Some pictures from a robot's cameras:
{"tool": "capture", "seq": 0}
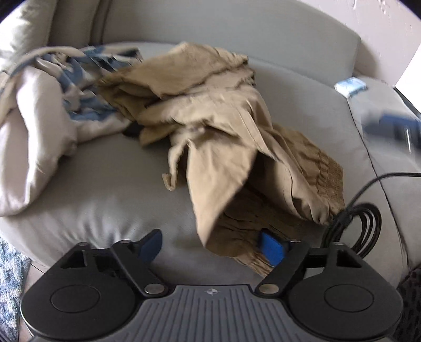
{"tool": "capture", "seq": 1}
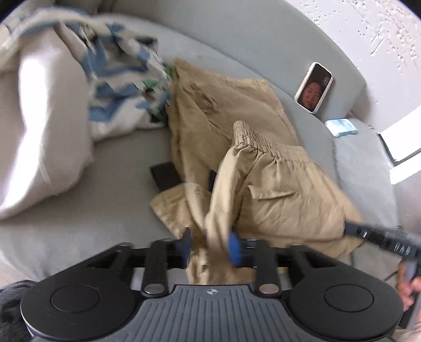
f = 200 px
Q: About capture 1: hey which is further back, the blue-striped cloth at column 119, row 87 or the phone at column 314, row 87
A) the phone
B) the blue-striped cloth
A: A) the phone
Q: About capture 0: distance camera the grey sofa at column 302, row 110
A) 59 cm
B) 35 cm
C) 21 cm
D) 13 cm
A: B) 35 cm
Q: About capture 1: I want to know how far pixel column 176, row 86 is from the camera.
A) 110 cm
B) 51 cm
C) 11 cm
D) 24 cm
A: D) 24 cm
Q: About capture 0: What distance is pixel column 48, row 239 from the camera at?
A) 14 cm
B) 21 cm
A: A) 14 cm
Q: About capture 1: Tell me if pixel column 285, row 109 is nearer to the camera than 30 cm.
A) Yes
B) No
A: B) No
